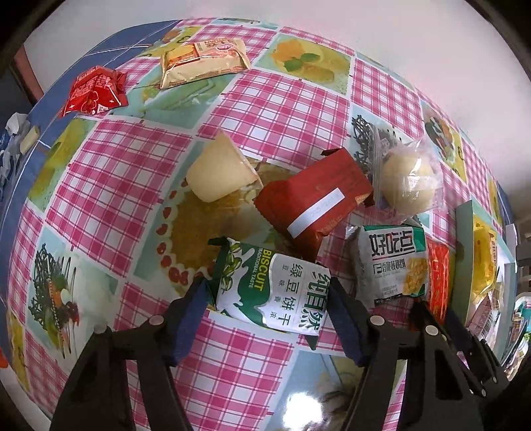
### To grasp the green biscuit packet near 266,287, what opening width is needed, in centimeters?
That'd be about 4.0 centimeters.

